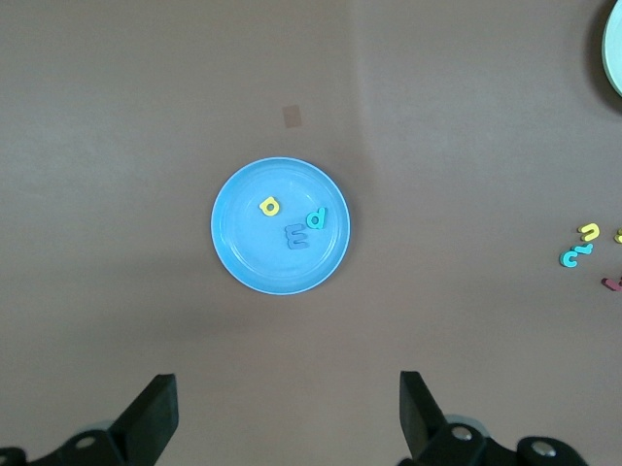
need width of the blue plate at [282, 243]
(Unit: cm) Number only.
19.6
